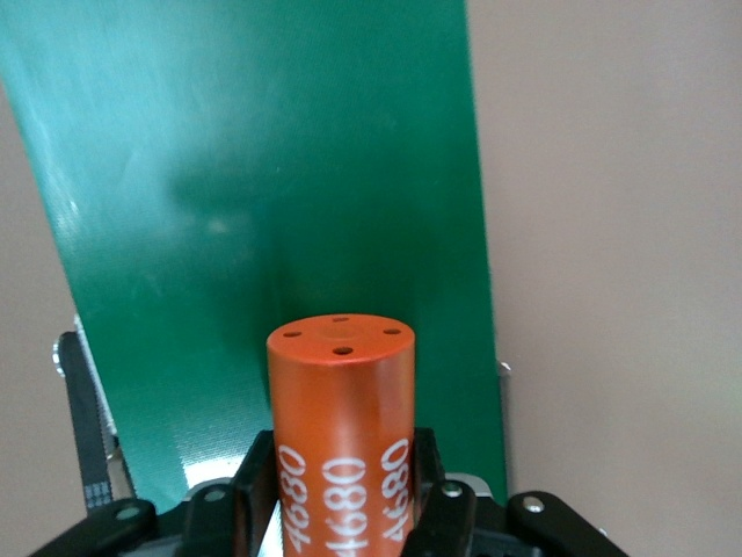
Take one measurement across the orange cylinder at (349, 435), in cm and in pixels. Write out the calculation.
Actual span ≈ 4.0 cm
Endpoints: (275, 435), (412, 435)
Span in the image = 412 − 275 = 137 px
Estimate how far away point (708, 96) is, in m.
0.27
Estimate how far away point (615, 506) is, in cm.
31.4
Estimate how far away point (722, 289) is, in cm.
29.6
